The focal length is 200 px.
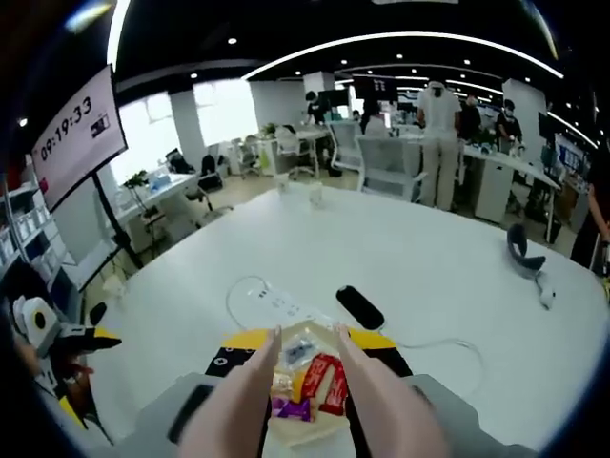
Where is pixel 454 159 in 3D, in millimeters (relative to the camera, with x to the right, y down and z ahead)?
(1450, -762, 1520)

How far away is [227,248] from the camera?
60.7cm

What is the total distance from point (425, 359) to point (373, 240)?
1.158ft

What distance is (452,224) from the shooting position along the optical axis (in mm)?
555

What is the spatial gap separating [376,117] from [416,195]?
0.965 metres

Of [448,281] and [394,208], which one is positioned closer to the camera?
[448,281]

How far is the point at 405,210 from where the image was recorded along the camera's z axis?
66.9cm

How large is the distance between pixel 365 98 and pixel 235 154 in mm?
3177

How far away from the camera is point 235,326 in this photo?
0.364 metres

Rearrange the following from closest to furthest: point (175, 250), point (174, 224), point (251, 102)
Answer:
point (175, 250) → point (174, 224) → point (251, 102)

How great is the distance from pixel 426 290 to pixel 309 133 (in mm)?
3840

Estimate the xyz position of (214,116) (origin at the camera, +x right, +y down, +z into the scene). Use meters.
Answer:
(-2.329, -2.971, 3.988)

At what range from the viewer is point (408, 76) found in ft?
13.142

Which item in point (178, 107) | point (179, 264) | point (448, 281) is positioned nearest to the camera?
point (448, 281)

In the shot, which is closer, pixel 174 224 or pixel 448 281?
pixel 448 281

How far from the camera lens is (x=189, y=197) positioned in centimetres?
205.6

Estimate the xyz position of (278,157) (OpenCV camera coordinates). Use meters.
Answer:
(-0.567, -1.494, 3.618)

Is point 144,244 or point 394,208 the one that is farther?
point 144,244

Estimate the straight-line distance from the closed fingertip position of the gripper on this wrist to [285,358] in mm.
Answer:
219

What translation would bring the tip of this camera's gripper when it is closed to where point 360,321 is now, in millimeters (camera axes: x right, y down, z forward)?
(84, 99, 209)

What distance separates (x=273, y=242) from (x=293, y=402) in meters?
0.451

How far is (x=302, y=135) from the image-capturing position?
11.022 ft

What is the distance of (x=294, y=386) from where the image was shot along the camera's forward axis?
0.765 feet

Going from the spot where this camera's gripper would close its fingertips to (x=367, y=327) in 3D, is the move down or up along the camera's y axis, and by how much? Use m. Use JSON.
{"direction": "down", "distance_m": 0.108}

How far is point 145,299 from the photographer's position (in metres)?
0.436

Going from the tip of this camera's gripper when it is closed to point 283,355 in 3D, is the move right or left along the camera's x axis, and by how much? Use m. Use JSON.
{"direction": "left", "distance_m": 0.052}

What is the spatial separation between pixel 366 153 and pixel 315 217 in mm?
1062
